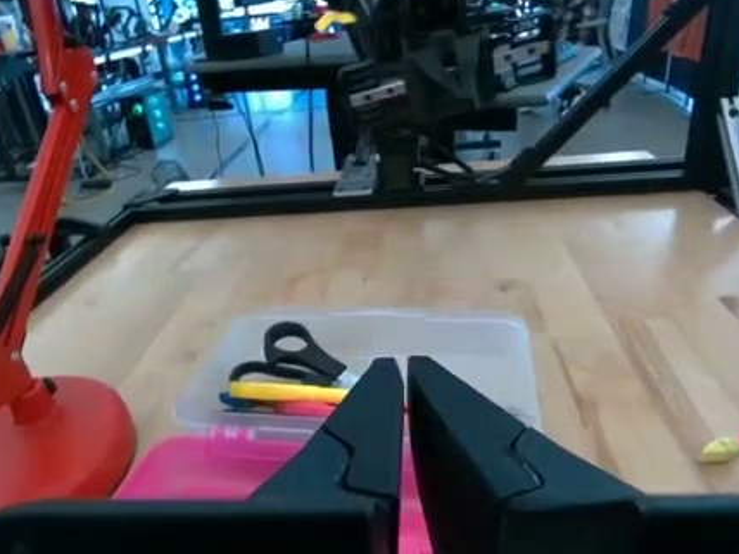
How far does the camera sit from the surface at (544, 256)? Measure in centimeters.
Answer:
55.6 cm
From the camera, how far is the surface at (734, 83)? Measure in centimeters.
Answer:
61.9 cm
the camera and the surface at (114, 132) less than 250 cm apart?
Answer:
no
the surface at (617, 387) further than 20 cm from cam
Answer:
yes
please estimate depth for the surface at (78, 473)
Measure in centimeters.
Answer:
30.9 cm
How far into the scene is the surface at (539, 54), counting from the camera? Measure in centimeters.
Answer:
47.9 cm
